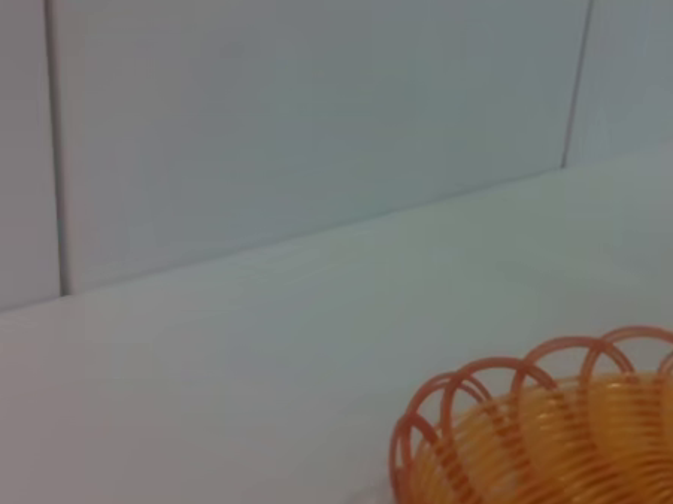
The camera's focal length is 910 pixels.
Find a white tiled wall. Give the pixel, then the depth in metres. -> column 317, row 61, 0.478 m
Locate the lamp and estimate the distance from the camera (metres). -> No lamp in this image
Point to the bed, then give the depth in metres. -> Not in the image
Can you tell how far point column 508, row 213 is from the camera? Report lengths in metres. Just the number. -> 0.579
